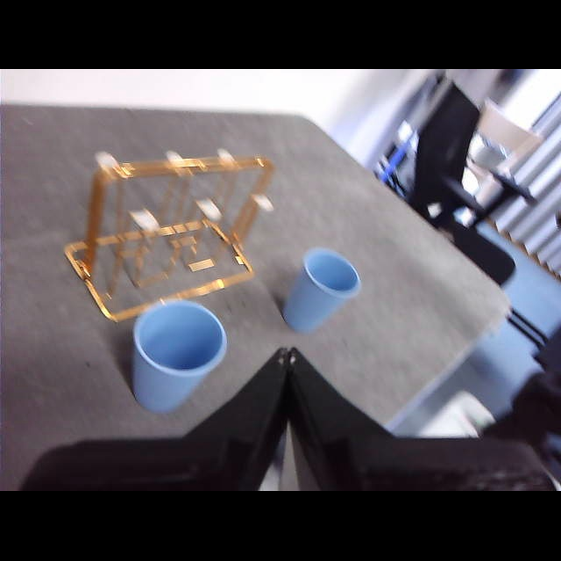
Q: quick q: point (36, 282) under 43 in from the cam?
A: Yep.
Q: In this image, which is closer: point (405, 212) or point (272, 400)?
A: Point (272, 400).
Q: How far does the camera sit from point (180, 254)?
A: About 23.2 in.
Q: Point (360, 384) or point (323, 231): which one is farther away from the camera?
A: Point (323, 231).
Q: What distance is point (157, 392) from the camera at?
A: About 15.2 in.
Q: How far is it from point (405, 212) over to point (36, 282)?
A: About 31.8 in.
